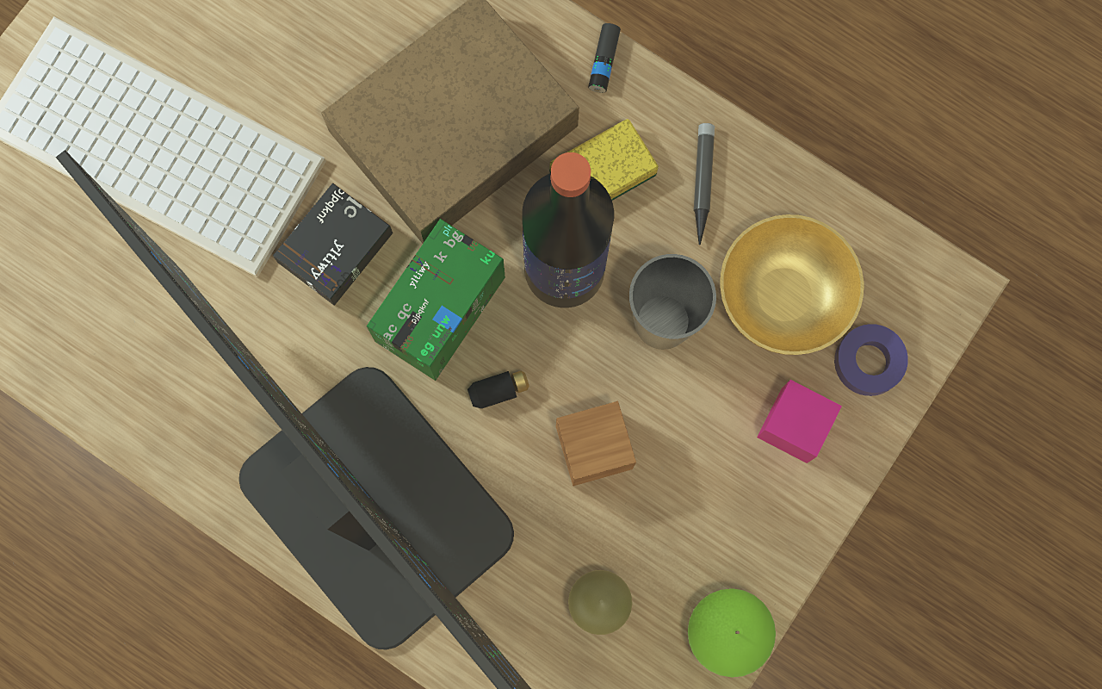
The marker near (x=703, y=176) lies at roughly 142 cm from the camera.
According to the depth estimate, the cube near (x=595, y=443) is 133 cm from the camera.
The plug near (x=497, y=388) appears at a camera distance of 137 cm.
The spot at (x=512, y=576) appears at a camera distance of 137 cm.
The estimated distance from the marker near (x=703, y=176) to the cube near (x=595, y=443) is 28 cm.
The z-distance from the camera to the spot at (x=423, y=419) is 138 cm.
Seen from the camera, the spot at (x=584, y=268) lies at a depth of 127 cm.
